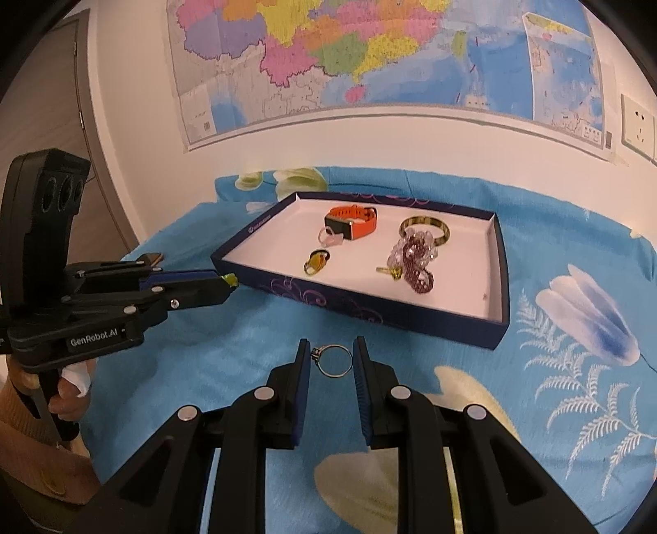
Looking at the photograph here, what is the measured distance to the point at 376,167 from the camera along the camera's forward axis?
0.390 meters

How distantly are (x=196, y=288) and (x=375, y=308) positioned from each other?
0.419 feet

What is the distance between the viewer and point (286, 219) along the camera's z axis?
1.210 feet

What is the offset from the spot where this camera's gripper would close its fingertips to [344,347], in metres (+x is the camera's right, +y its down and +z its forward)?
(0.010, 0.011, 0.058)

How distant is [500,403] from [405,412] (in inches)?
4.50

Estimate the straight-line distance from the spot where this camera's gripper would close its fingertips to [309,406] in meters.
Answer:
0.055

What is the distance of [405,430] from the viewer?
0.211ft

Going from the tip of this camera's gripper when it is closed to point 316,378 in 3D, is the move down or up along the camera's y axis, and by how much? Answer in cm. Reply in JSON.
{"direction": "down", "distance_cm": 3.1}

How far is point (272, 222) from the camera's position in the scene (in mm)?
349

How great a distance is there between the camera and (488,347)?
15.9cm

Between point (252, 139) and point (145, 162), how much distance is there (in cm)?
62.8

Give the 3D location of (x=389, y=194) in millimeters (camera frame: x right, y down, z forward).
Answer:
(96, -144, 378)

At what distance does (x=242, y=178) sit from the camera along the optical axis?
1.696ft

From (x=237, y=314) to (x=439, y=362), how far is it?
18.4cm

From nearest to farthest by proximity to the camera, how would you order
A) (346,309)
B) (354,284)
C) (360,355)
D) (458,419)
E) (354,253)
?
(458,419) → (360,355) → (346,309) → (354,284) → (354,253)

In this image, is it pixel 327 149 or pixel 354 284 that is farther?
pixel 327 149

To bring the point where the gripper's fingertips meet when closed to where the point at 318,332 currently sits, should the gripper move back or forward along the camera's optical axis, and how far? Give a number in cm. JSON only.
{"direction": "forward", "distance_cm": 7.4}

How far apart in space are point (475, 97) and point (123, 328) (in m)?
0.444

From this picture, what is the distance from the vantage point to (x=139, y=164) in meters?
0.731

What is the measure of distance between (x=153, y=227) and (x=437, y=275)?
1256 mm

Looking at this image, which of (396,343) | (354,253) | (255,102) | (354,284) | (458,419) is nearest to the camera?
(458,419)

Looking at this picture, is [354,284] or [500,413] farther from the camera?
[354,284]

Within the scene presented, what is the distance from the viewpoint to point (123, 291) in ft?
0.452

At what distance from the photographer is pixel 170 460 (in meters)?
0.042

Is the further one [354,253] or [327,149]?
[327,149]

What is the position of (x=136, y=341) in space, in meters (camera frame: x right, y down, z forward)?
(-0.094, 0.028, 0.094)

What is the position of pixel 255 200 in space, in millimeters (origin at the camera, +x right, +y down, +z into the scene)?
(-165, -186, 520)
